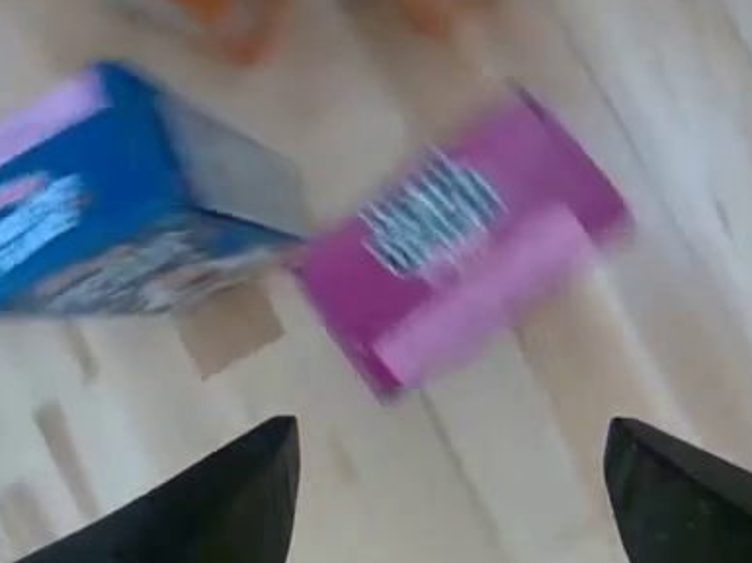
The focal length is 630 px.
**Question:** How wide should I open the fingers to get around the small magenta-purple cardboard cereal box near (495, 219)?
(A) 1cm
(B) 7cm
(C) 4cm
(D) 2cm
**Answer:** C

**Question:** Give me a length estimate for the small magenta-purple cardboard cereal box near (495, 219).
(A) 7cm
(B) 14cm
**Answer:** A

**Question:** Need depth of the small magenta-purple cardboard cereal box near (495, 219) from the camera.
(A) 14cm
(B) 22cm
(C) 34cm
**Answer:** A

